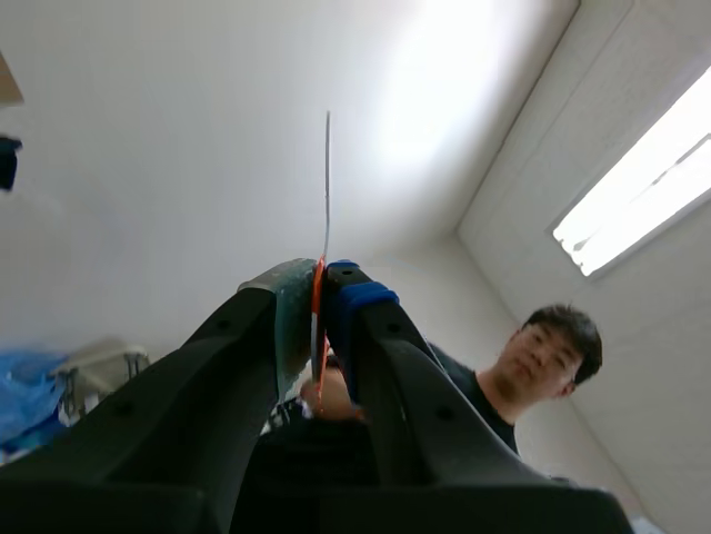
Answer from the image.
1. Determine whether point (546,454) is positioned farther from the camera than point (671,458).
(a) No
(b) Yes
b
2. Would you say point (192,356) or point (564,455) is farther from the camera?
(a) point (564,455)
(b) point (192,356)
a
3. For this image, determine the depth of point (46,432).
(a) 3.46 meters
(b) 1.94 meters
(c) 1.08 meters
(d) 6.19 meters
b
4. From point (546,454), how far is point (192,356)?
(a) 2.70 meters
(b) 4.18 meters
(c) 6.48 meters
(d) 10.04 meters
a
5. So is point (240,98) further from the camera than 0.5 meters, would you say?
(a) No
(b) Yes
b
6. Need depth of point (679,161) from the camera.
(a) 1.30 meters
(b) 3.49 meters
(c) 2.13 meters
a
